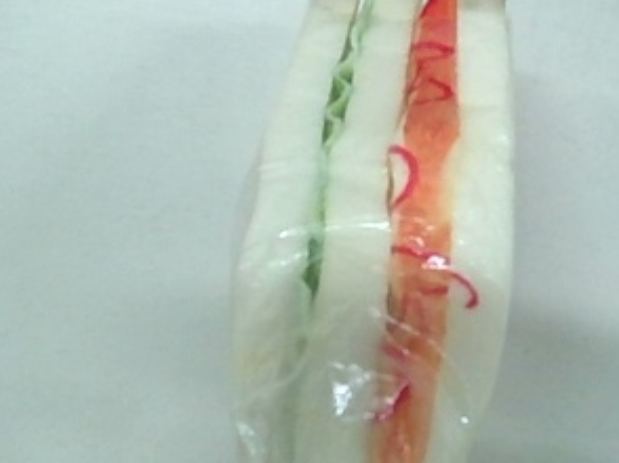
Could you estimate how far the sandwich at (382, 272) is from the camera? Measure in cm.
About 12.1 centimeters.

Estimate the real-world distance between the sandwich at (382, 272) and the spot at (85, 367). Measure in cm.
About 17.4 centimeters.

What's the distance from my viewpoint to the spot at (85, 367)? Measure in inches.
About 10.7 inches.

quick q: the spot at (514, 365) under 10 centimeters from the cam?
No.

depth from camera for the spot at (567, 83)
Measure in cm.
About 25.2 centimeters.

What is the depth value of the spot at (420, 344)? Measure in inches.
About 4.7 inches.

